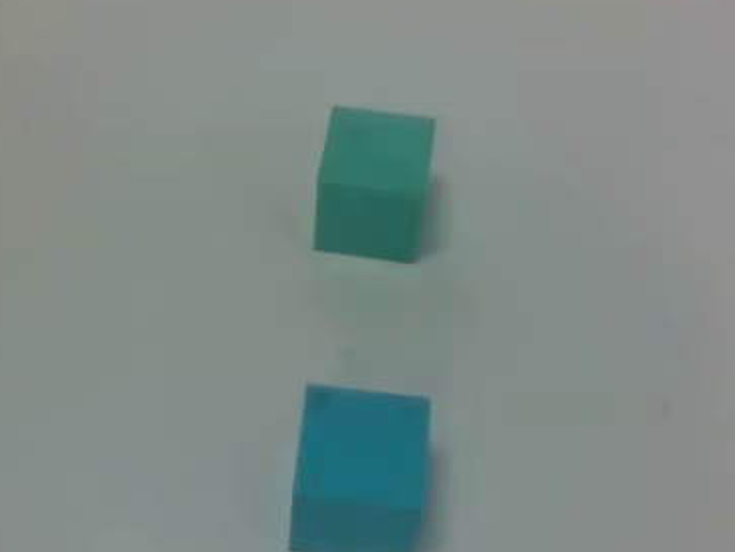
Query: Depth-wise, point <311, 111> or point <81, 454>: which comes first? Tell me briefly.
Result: Should be point <81, 454>.
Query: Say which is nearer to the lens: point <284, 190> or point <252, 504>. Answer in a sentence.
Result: Point <252, 504> is closest.
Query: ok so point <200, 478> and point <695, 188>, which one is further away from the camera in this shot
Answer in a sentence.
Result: Point <695, 188> is the more distant one.
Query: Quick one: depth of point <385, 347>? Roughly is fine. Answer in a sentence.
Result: It's about 466 mm away.
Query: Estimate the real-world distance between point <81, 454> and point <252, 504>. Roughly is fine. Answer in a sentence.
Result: I'd say 63 mm.
